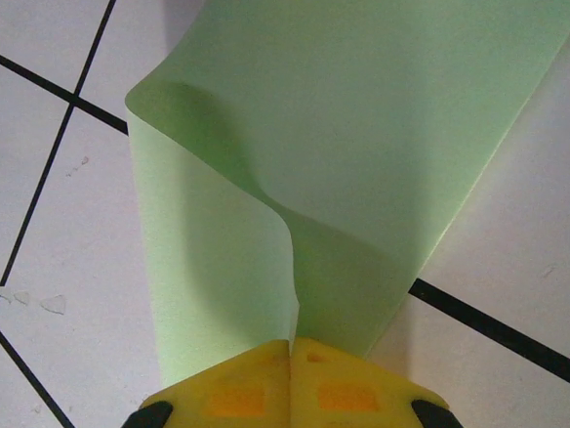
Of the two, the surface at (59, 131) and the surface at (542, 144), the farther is the surface at (59, 131).
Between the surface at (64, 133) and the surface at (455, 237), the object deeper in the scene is the surface at (64, 133).
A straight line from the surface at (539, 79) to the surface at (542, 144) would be 1.3 cm long.
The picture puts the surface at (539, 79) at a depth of 7.9 cm.
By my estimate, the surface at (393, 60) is 9.2 cm from the camera.
